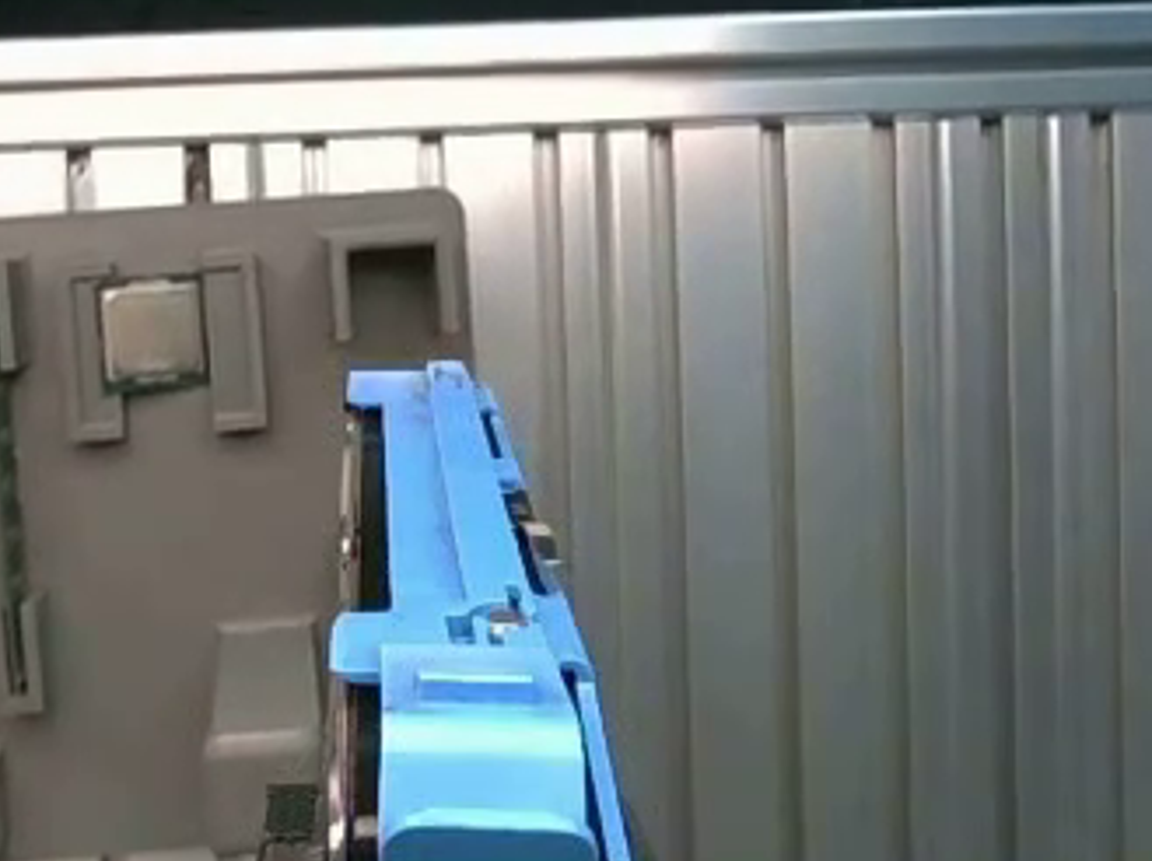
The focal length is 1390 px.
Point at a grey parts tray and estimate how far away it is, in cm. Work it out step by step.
Pixel: (92, 397)
Opposite edges: (148, 212), (188, 845)
Apparent size = sqrt((188 - 148)^2 + (845 - 212)^2) = 634 px
Real size: about 21.6 cm
Distance from the camera = focal length * real size / apparent size = 1390 * 21.6 / 634 = 47.4 cm
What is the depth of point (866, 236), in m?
0.486
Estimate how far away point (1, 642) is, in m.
0.449
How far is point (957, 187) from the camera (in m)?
0.487
